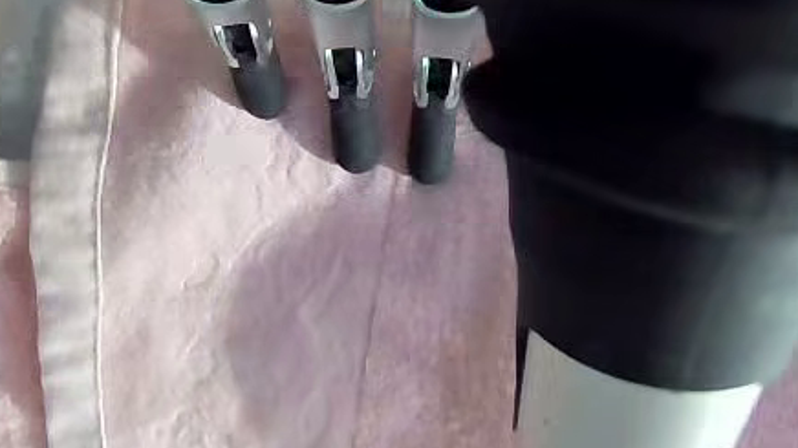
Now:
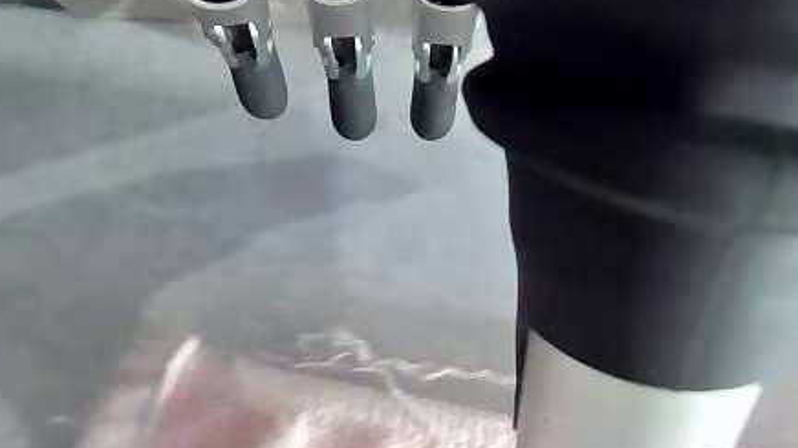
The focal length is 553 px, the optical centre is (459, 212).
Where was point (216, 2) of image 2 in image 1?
on the gripper
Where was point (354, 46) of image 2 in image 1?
on the gripper
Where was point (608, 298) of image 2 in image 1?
on the gripper
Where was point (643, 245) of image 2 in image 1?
on the gripper
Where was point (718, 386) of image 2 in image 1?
on the gripper
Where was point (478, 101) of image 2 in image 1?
on the gripper
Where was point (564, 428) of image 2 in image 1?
on the gripper
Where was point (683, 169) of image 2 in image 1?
on the gripper
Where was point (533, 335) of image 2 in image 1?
on the gripper
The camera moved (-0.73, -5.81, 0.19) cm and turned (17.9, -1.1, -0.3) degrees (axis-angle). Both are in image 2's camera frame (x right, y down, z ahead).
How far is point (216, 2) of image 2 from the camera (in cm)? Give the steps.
In image 1: it moves with the camera, so can't triangulate
Estimated depth ≈ 13.1 cm
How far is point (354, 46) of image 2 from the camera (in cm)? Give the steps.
In image 1: it moves with the camera, so can't triangulate
Estimated depth ≈ 15.6 cm
